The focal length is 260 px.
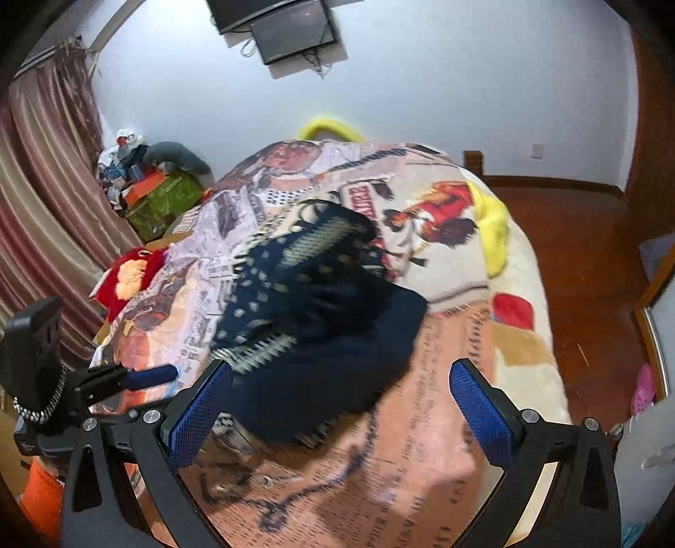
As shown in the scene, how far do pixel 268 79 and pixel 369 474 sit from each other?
5.302 ft

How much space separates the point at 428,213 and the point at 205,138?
1.652 meters

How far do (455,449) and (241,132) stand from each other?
173.7cm

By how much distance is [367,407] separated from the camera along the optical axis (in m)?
0.235

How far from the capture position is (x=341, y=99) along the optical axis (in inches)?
44.63

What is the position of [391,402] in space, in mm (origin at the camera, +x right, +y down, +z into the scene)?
(49, 114, 229)

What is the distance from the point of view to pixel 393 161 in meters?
0.539

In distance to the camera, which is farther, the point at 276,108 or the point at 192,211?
the point at 276,108

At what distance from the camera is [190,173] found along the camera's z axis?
148.4 centimetres

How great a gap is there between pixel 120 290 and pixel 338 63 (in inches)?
54.09

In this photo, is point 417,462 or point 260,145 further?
point 260,145

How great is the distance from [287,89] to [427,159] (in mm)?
1080

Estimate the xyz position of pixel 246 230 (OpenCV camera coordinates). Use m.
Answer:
(-0.234, -0.133, 0.604)

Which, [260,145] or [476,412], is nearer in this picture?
[476,412]

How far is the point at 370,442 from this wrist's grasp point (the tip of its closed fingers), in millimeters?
139

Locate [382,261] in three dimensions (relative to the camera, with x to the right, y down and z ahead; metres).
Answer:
(0.059, -0.033, 0.365)

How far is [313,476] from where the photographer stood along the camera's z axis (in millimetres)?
193

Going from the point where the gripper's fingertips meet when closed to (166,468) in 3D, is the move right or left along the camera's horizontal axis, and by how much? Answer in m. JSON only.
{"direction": "left", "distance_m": 0.046}

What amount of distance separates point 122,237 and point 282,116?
139.9 cm

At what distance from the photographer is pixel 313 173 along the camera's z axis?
0.638m

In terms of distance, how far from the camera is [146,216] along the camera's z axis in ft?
4.379

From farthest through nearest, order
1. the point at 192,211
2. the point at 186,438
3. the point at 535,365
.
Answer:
the point at 192,211 → the point at 535,365 → the point at 186,438

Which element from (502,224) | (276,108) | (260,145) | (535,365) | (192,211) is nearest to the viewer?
(535,365)

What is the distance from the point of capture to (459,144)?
3.971 ft

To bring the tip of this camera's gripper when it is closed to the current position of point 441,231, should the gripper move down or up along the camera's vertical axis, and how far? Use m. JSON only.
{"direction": "up", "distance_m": 0.119}

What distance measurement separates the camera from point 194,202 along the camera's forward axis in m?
1.586

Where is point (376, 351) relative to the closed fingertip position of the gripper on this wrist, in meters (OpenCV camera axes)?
(0.032, 0.026, 0.103)
